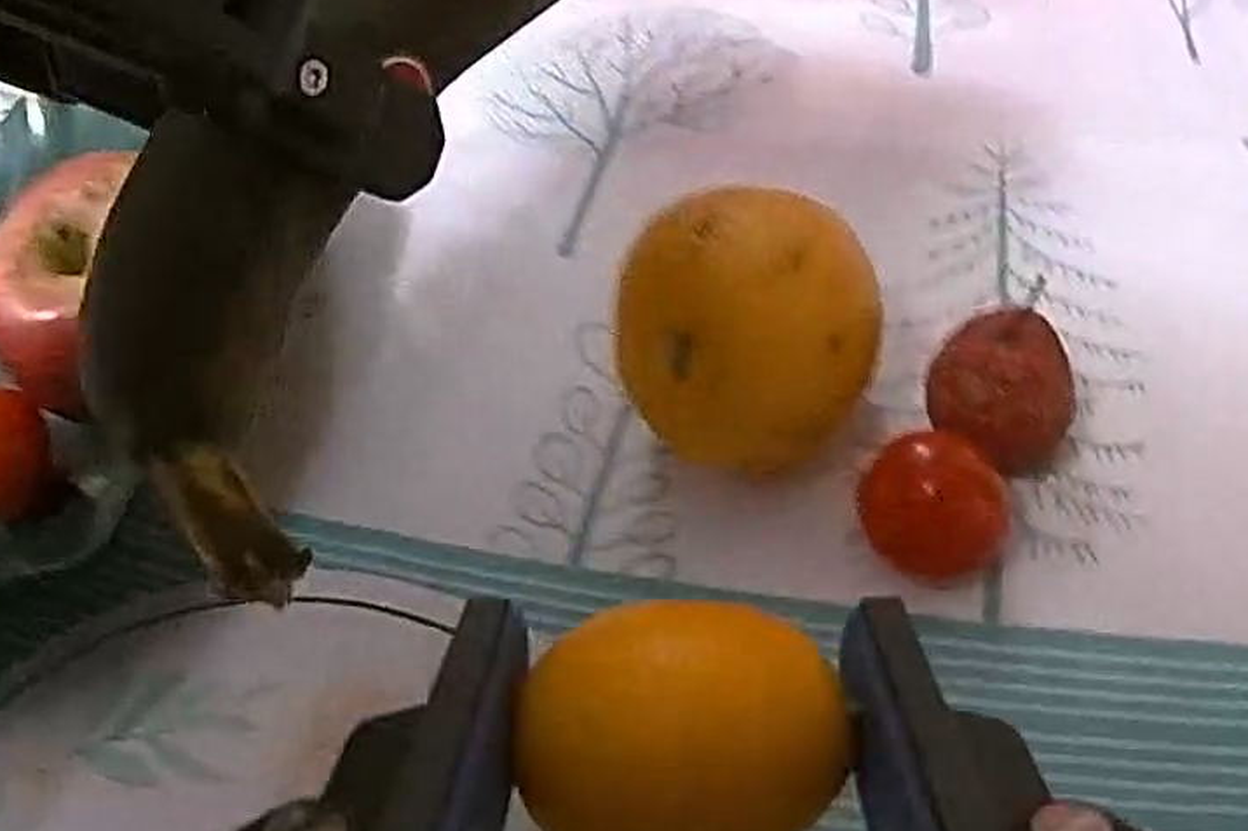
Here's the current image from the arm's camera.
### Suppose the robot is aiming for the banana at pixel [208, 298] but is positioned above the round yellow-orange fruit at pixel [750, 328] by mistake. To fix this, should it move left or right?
left

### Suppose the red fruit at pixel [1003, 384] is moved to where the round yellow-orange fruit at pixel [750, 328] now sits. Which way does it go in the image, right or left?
left

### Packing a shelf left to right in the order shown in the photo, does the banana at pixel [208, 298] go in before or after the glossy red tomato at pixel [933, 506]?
before

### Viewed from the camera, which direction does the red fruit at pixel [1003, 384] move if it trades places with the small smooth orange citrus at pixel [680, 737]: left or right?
left

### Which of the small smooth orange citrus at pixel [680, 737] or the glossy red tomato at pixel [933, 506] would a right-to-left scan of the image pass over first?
the glossy red tomato

